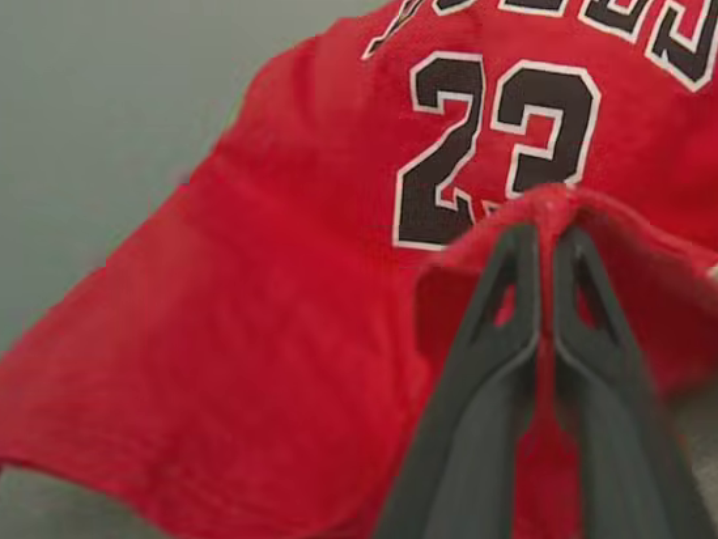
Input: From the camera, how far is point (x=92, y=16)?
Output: 15.8 in
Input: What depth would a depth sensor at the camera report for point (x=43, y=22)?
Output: 15.4 in
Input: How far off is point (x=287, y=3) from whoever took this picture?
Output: 17.3 in
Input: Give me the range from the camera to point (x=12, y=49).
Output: 15.5 in
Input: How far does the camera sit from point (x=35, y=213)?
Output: 18.0 in
